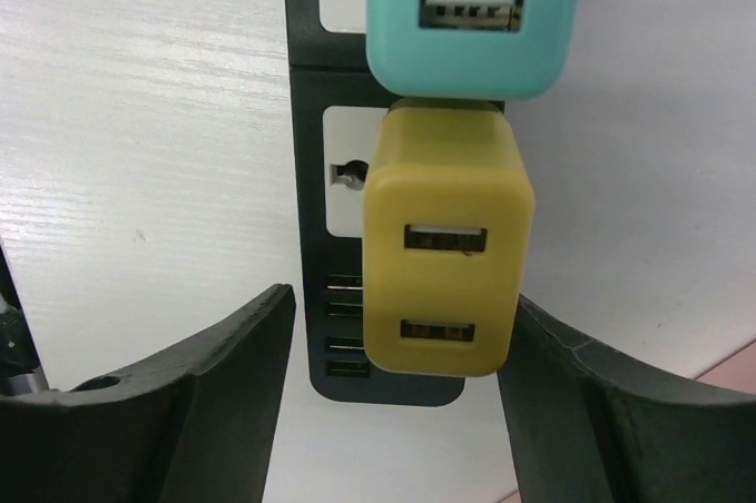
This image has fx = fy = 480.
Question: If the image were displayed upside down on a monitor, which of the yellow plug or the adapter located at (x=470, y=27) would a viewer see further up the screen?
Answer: the yellow plug

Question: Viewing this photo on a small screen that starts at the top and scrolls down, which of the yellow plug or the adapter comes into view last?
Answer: the yellow plug

